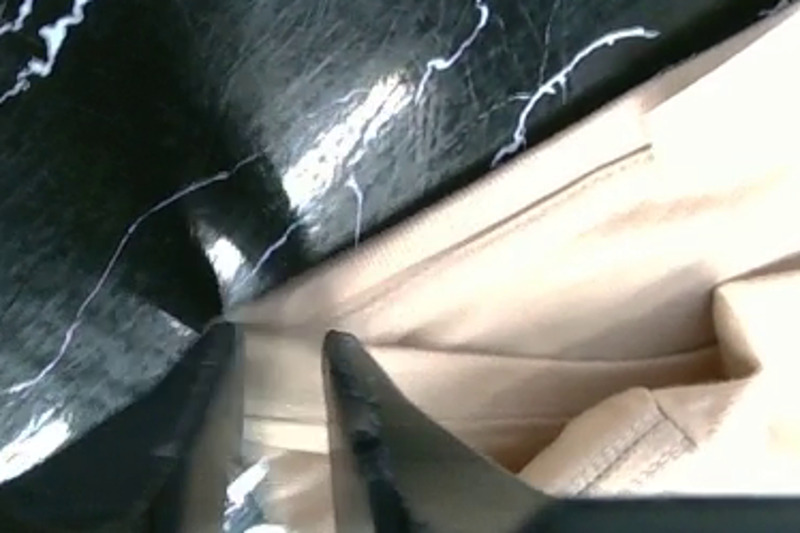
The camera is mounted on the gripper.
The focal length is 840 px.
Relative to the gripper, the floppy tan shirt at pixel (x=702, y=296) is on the right.
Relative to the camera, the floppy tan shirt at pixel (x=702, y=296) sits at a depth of 18.3 centimeters.
